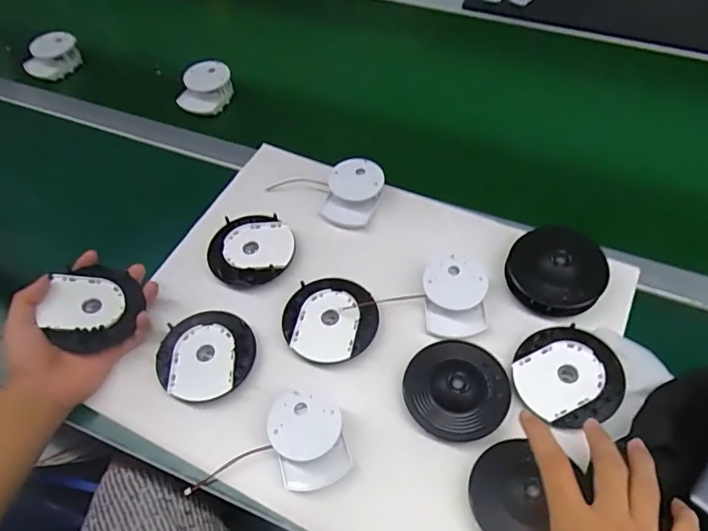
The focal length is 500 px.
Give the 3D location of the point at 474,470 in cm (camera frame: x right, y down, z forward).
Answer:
(10.4, 17.7, 41.4)

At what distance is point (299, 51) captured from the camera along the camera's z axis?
41.04 inches

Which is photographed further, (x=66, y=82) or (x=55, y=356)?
(x=66, y=82)

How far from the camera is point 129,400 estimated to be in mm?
491

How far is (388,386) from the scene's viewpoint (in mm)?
466

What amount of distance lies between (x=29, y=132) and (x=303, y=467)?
66.6 cm

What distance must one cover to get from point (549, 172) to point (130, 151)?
0.69m

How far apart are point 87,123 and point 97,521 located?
0.54 m

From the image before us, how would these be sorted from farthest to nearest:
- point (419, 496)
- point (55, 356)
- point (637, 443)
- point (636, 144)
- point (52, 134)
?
point (636, 144), point (52, 134), point (55, 356), point (419, 496), point (637, 443)

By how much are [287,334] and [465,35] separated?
0.62 m

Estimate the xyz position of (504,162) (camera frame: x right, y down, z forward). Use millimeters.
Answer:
(281, -191, 930)

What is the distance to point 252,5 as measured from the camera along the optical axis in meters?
0.98

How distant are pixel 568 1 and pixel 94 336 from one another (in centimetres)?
90.0

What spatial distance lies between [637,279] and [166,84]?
703 millimetres

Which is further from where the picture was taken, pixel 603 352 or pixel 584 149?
pixel 584 149

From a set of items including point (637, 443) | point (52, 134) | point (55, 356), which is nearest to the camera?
point (637, 443)

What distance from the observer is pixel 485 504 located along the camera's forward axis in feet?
1.30

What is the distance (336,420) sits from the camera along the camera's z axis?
16.86 inches

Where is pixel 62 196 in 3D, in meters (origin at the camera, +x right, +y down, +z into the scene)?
(-0.419, -0.099, 0.730)

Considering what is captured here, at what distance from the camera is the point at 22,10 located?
1.07 m

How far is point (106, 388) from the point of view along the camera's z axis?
1.603ft

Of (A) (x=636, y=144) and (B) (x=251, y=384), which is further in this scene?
(A) (x=636, y=144)

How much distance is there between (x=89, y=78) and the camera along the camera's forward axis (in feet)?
2.61
